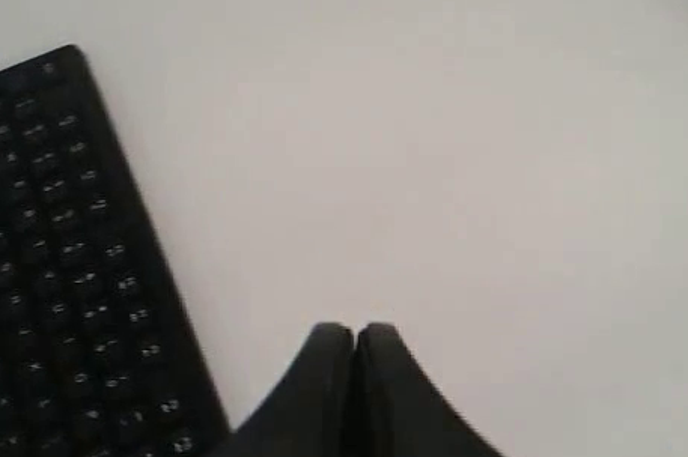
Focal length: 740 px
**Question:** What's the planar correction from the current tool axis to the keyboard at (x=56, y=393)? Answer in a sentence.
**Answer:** You'd move 5.4 inches left and 5.3 inches down.

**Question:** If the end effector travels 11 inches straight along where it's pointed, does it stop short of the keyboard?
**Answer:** No.

